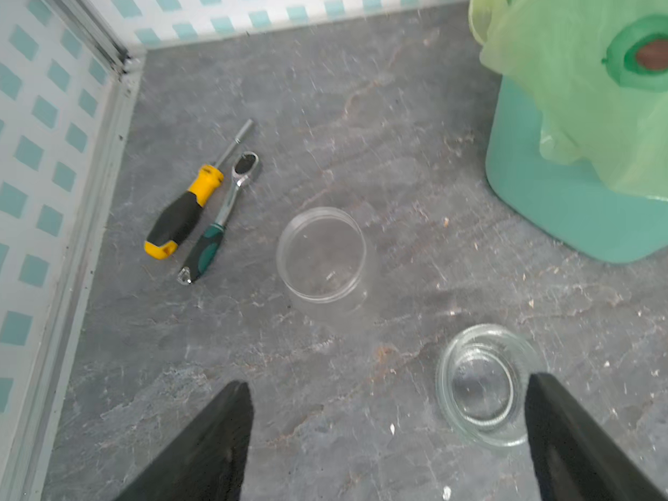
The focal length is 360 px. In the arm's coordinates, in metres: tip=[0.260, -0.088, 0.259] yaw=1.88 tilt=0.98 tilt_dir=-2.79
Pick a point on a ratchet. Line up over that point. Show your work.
Ratchet: at (220, 221)
Going straight down, the gripper lands at: (399, 412)
Offset right in the image ≈ -0.193 m
Offset up in the image ≈ 0.172 m
Image right, in the arm's axes = (cos(yaw), sin(yaw)) = (cos(1.88), sin(1.88)) = (-0.304, 0.953)
Image up, in the arm's axes = (-sin(yaw), cos(yaw)) = (-0.953, -0.304)
Move = offset right × image right + offset up × image up = -0.193 × (-0.304, 0.953) + 0.172 × (-0.953, -0.304) = (-0.105, -0.236) m
Target = tip + move = (0.260, -0.088) + (-0.105, -0.236) = (0.155, -0.324) m
Length of the move = √((-0.105)² + (-0.236)²) = 0.258 m
Lined up to begin with (within 0.02 m)? 0.258 ≥ 0.02, so no
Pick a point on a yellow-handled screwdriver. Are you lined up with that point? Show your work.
Yellow-handled screwdriver: at (183, 212)
Going straight down, the gripper lands at: (399, 412)
Offset right in the image ≈ -0.227 m
Offset up in the image ≈ 0.176 m
Image right, in the arm's axes = (cos(yaw), sin(yaw)) = (cos(1.88), sin(1.88)) = (-0.304, 0.953)
Image up, in the arm's axes = (-sin(yaw), cos(yaw)) = (-0.953, -0.304)
Move = offset right × image right + offset up × image up = -0.227 × (-0.304, 0.953) + 0.176 × (-0.953, -0.304) = (-0.099, -0.270) m
Target = tip + move = (0.260, -0.088) + (-0.099, -0.270) = (0.161, -0.358) m
Length of the move = √((-0.099)² + (-0.270)²) = 0.288 m
Lined up (within 0.02 m)? 0.288 ≥ 0.02, so no
